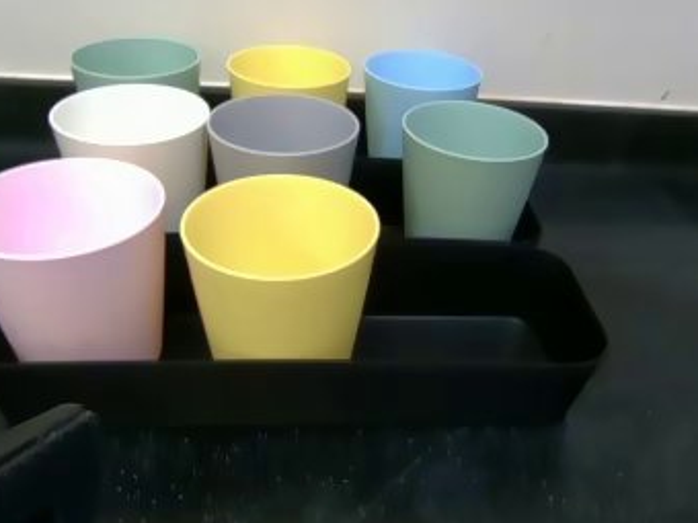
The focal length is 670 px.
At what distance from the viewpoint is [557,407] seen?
0.294m

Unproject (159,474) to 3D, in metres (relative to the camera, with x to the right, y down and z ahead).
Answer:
(-0.075, 0.085, 0.270)

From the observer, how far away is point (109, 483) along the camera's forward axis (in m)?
0.266

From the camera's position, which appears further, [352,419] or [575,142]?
[575,142]

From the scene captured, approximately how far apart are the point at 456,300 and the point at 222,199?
0.140 metres

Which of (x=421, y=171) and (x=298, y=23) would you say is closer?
(x=421, y=171)

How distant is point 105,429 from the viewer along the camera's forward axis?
0.285 meters

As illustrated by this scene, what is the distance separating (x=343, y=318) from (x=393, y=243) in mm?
84

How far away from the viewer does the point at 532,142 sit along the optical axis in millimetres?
374

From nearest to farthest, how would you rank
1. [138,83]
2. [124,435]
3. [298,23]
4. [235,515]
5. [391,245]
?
[235,515]
[124,435]
[391,245]
[138,83]
[298,23]

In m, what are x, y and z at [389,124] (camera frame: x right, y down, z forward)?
(0.027, -0.091, 0.437)

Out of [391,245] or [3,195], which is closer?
[3,195]

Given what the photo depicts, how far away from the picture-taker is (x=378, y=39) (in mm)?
498

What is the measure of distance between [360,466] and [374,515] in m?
0.024

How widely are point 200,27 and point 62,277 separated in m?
0.303

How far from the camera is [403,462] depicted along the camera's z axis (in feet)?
0.925

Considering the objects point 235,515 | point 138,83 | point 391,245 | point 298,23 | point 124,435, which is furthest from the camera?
point 298,23

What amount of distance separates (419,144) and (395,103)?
8.6 cm

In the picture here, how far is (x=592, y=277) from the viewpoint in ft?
1.353

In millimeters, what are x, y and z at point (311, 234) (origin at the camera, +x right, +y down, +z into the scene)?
(-17, -12, 309)

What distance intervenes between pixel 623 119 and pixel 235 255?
371 mm

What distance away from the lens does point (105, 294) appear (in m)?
0.255

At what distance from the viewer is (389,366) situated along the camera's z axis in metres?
0.269
